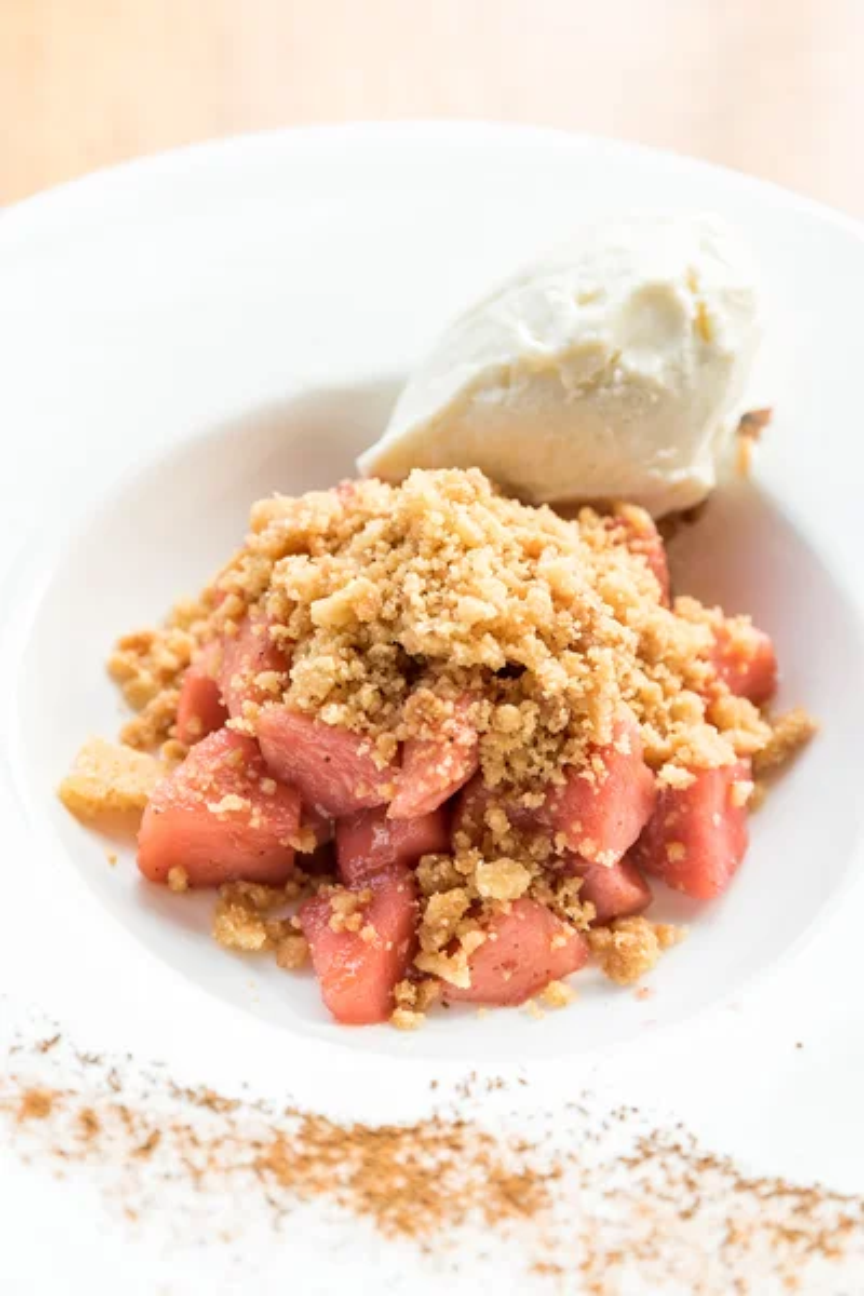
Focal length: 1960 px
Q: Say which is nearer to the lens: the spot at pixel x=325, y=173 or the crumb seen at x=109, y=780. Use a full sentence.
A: Of the spot at pixel x=325, y=173 and the crumb seen at x=109, y=780, the camera is closer to the crumb seen at x=109, y=780.
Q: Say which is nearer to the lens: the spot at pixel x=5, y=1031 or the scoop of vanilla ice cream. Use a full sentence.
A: Of the spot at pixel x=5, y=1031 and the scoop of vanilla ice cream, the camera is closer to the spot at pixel x=5, y=1031.
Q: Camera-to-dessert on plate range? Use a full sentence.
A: The dessert on plate has a depth from the camera of 11.3 inches.
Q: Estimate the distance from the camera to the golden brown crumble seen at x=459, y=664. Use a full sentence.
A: The depth of the golden brown crumble seen at x=459, y=664 is 11.2 inches.
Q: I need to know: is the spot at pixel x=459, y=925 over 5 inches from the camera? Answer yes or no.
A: yes
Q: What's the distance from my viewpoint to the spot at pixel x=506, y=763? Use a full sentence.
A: The spot at pixel x=506, y=763 has a depth from the camera of 11.4 inches.
